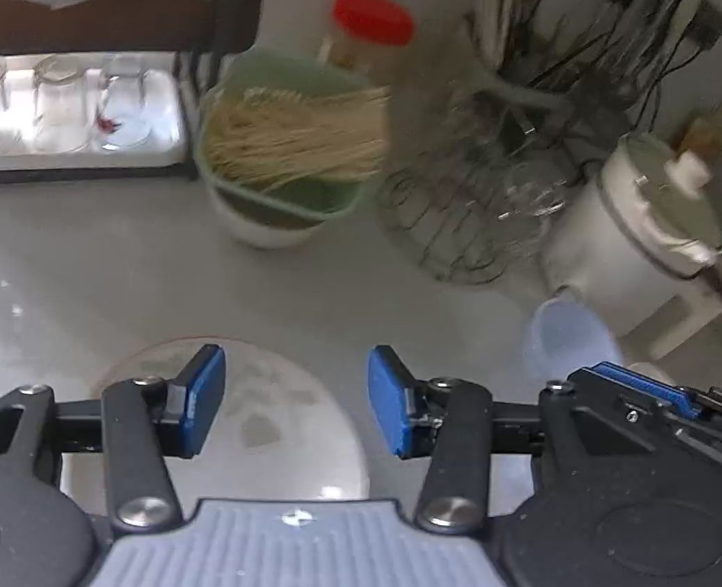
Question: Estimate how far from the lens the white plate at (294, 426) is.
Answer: 357 mm

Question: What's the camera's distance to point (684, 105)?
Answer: 908 mm

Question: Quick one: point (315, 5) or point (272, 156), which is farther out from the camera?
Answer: point (315, 5)

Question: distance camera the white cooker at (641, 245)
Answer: 479 mm

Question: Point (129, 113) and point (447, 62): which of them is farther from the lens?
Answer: point (447, 62)

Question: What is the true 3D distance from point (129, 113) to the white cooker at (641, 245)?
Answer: 536 mm

